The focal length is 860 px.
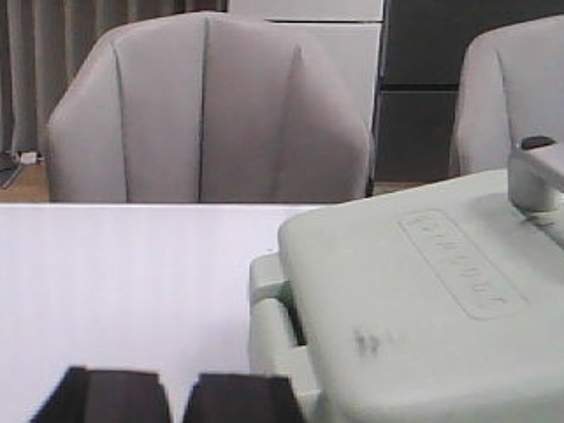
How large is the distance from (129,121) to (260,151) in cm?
21.5

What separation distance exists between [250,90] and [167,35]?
6.19 inches

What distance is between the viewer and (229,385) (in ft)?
0.360

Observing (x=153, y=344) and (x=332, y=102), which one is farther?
(x=332, y=102)

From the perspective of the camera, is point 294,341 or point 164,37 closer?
point 294,341

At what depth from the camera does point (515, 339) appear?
36.9cm

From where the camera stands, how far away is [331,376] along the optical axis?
0.373 metres

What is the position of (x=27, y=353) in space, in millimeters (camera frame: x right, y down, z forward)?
(-178, 100, 587)

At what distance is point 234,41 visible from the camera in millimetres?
1383

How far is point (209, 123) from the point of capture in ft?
4.583

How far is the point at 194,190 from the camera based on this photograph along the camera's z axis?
1406 mm

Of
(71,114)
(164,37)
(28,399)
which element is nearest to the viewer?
(28,399)

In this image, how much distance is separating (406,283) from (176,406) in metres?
0.179

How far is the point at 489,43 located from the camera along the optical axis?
4.610 ft

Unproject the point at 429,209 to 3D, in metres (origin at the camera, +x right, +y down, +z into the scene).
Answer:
(0.086, -0.001, 0.522)

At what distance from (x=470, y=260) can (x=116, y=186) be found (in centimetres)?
96.4

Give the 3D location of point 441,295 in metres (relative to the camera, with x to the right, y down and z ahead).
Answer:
(0.074, 0.040, 0.416)

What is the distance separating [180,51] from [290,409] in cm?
131.0

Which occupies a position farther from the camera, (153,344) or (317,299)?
(153,344)

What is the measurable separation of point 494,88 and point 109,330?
91.5 centimetres

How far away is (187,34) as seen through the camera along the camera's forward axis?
4.524 ft

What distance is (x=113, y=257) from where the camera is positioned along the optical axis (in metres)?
0.774

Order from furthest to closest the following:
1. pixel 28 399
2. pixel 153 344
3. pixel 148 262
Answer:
pixel 148 262 > pixel 153 344 > pixel 28 399
